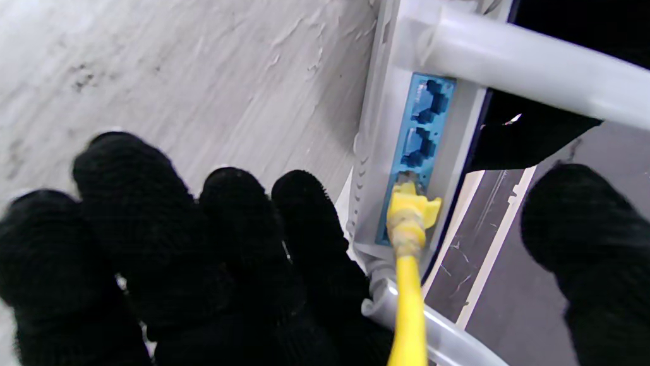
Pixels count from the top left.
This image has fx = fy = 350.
Query: Need to know if point <7, 20> is further from the camera than point <376, 33>. True or false?
Result: False
Query: Estimate the distance between the camera and point <313, 155>. Tell me briefly.
Result: Depth: 0.19 m.
Query: Find the depth of point <518, 257>. Answer in a sentence.
Result: I'd say 0.46 m.
Query: When you look at this photo, can you tell me which of the two, point <8, 250> or point <77, 135>, is positioned farther away from the camera that took it? Tell me briefly.
Result: Point <77, 135>, by depth.
Query: Camera-to-point <162, 308> range? Tell me briefly.
Result: 0.07 m from the camera.
Query: What's the as-the-crow-flies distance from point <376, 33> to point <313, 155>? Tell me briefly.
Result: 0.08 m
